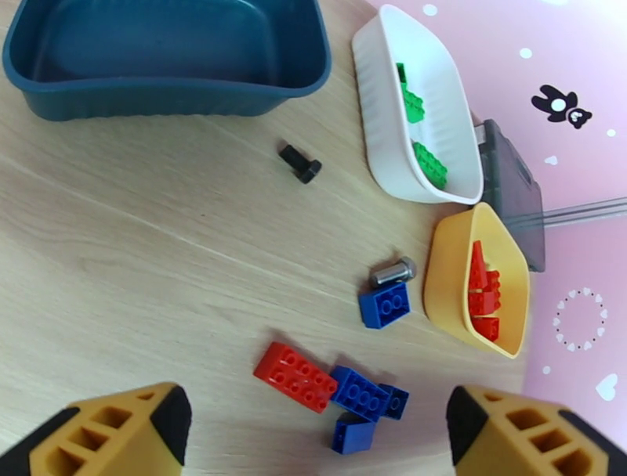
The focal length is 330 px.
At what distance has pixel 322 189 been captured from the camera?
0.29 meters

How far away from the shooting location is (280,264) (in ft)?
0.84

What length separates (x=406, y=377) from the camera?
0.34 m

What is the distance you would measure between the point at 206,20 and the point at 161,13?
0.144 ft

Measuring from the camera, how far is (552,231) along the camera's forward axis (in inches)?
29.66

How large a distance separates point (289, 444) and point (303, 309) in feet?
0.39

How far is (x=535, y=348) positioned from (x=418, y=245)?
0.63 meters

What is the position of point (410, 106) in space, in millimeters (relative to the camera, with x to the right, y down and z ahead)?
(113, -167, 359)

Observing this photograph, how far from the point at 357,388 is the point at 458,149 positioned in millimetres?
313

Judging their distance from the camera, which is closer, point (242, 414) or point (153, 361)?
point (153, 361)

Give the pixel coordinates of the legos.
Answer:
(296, 376)

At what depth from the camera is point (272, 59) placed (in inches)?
10.39

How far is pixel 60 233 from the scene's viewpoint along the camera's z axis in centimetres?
15.8

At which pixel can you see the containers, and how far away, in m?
(157, 98), 0.168 m

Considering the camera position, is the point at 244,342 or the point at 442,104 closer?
the point at 244,342

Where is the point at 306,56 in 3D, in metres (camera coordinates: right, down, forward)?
(-0.007, -0.154, 0.237)

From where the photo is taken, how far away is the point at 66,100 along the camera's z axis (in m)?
0.13

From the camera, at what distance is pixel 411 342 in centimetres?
34.6

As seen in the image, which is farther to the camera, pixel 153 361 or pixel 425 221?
pixel 425 221
